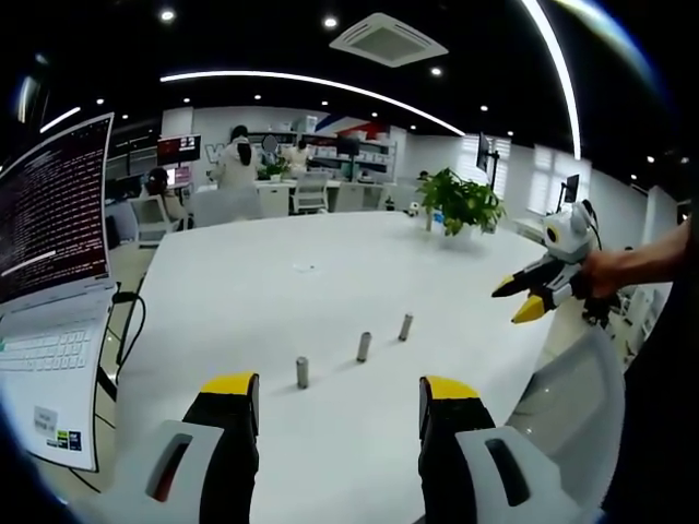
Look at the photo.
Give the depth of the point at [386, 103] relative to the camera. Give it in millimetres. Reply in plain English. In this image, the depth of the point at [386, 103] is roughly 4883 mm.
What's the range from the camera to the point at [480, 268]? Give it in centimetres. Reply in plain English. The camera is separated from the point at [480, 268] by 75.7 cm.
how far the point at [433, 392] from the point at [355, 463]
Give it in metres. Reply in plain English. In the real scene, the point at [433, 392] and the point at [355, 463] are separated by 0.199 m, point to point.
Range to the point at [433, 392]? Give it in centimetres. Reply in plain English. The point at [433, 392] appears at a camera distance of 8.8 cm.
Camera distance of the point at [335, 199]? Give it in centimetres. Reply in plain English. The depth of the point at [335, 199] is 332.4 cm.
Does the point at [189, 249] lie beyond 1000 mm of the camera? No.
